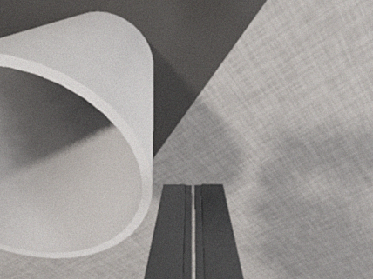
Q1. What's the depth to the cup at <57, 139>? Give it in cm. Leave out the unit.
A1. 15.3

Q2. Where along the depth axis is point <284, 231>, counting from the camera? Give it in cm. Leave out the unit.
A2. 25.0

Q3. How far does point <360, 171> sit from the cup at <57, 139>? Give it in cm. Leave out the unit.
A3. 19.2

Q4. What distance separates point <360, 171> from the camera? Give it in cm. Leave out the unit.
A4. 21.4

Q5. Pick the nearer of point <143, 265> and point <68, 234>.
A5. point <68, 234>

